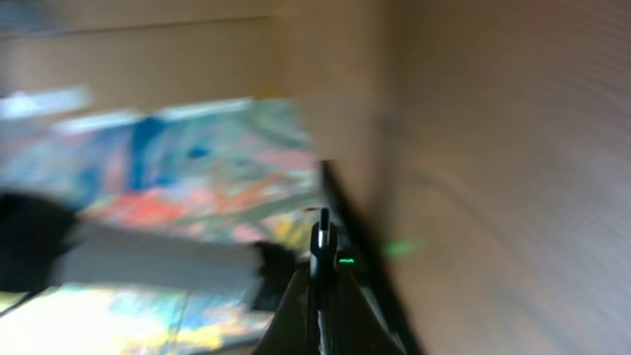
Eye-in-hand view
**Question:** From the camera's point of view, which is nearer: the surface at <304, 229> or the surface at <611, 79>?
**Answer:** surface at <611, 79>

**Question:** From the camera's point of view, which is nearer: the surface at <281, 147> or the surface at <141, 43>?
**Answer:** surface at <141, 43>

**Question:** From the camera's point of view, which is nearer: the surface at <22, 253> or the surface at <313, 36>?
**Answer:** surface at <22, 253>

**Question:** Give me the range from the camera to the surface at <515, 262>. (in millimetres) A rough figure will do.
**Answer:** 198

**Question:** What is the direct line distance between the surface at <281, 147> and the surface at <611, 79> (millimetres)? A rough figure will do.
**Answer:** 915

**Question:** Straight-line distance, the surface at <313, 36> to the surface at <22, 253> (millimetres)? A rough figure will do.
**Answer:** 473

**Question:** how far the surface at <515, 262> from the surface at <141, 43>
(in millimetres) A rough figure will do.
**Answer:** 789

